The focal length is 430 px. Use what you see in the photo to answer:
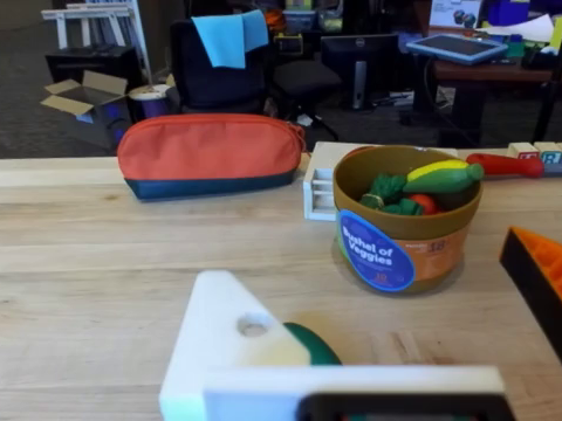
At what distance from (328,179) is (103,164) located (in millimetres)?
367

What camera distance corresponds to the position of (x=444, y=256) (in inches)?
14.66

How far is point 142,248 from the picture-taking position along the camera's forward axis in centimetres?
49.1

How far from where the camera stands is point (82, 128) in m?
2.975

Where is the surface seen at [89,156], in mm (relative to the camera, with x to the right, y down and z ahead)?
(-1225, -349, 2824)

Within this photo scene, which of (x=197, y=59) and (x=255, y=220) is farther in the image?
(x=197, y=59)

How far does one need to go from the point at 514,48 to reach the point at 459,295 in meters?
1.378

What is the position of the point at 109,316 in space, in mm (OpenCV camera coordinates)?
(-158, 98, 404)

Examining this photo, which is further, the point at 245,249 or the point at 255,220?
the point at 255,220

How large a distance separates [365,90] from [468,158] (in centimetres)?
268.1

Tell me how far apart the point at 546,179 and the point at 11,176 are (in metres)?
0.769

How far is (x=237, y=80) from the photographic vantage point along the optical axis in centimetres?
208.3

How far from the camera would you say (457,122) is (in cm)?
152.2

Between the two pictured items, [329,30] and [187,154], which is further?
[329,30]

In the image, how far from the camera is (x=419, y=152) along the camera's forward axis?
444 millimetres

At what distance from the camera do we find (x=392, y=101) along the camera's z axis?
3182 millimetres

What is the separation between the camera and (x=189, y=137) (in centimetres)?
54.8
